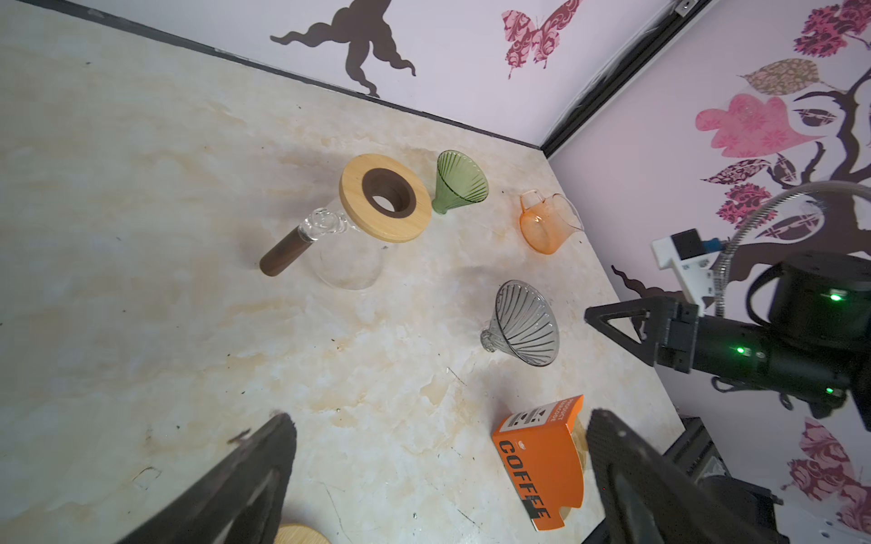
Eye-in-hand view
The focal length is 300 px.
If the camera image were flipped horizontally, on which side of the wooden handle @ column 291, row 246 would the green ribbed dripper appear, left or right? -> left
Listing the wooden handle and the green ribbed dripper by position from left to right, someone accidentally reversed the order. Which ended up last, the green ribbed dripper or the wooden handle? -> the wooden handle
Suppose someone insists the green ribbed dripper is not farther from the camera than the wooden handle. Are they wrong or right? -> wrong
